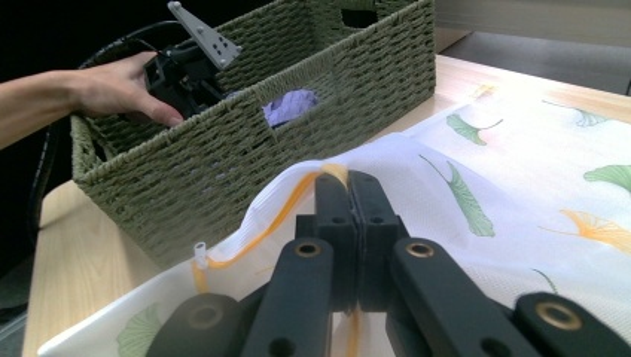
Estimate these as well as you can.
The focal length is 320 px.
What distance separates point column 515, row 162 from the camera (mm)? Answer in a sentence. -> Seen from the camera, point column 515, row 162 lies at a depth of 299 mm.
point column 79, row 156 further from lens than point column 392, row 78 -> no
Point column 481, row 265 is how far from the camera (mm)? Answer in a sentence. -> Seen from the camera, point column 481, row 265 lies at a depth of 227 mm.
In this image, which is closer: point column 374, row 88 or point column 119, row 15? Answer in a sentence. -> Of point column 374, row 88 and point column 119, row 15, nearest the camera position is point column 374, row 88.
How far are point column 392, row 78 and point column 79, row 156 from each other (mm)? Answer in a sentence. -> A straight line from point column 392, row 78 to point column 79, row 156 would be 308 mm long.
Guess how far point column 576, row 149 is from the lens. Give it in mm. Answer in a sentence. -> Point column 576, row 149 lies at roughly 293 mm from the camera.
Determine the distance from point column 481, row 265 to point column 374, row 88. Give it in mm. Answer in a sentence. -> The segment joining point column 481, row 265 and point column 374, row 88 has a length of 209 mm.
